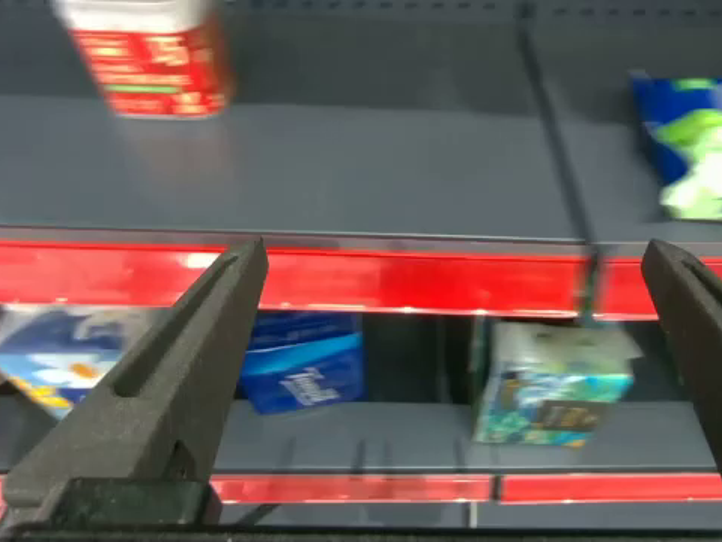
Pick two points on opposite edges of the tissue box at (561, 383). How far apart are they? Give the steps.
Real span ≈ 13.1 cm
Edges: (487, 380), (627, 387)
Span in pixels = √((627 - 487)² + (387 - 380)²) = 140 px
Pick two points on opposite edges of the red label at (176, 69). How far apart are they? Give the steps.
Real span ≈ 8.1 cm
Edges: (95, 78), (226, 64)
Span in pixels = √((226 - 95)² + (78 - 64)²) = 132 px
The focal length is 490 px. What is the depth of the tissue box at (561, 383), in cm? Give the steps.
Depth = focal length × real span / span in pixels = 490 × 13.1 / 140 = 45.9 cm
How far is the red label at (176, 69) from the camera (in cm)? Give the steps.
Depth = focal length × real span / span in pixels = 490 × 8.1 / 132 = 30.1 cm
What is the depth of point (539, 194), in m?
0.30
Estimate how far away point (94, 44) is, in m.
0.30
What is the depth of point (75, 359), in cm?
45.2
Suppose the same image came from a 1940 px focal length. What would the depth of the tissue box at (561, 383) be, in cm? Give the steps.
Depth = focal length × real span / span in pixels = 1940 × 13.1 / 140 = 181.5 cm
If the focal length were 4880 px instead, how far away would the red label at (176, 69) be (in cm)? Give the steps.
Depth = focal length × real span / span in pixels = 4880 × 8.1 / 132 = 299.5 cm
